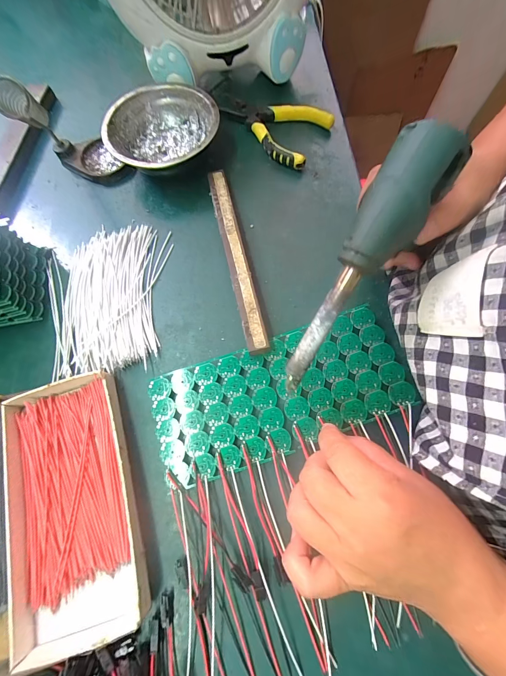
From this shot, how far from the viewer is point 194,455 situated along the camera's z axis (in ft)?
0.764

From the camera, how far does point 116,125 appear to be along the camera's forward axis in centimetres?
31.7

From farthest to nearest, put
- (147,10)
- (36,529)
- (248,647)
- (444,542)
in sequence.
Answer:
1. (147,10)
2. (36,529)
3. (248,647)
4. (444,542)

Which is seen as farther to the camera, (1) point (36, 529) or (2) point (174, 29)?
(2) point (174, 29)

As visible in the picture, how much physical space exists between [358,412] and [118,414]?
0.206 meters

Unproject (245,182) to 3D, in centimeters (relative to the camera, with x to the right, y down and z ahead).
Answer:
(-0.9, -18.2, 32.5)

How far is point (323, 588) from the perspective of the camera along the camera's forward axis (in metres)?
0.162

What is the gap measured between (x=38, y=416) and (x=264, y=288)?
0.240m

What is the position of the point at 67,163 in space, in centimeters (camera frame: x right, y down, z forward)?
(-22.5, -21.2, 33.6)

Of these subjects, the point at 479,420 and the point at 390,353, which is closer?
the point at 479,420

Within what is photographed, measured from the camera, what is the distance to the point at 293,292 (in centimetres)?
28.3

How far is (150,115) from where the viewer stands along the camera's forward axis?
1.103 ft

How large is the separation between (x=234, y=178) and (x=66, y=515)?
1.218 ft

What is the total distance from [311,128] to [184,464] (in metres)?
0.402

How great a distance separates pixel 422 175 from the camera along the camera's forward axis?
15.6cm

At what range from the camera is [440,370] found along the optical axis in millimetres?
183

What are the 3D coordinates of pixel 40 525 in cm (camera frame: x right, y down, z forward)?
(-16.9, 14.9, 22.1)

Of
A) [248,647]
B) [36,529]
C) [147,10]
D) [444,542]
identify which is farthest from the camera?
[147,10]

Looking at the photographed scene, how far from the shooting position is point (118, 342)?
0.866 ft

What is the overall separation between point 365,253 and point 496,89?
3.238ft

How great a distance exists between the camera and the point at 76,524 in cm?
21.9

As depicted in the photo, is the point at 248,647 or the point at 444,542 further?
the point at 248,647

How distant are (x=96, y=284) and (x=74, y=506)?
20.1 cm
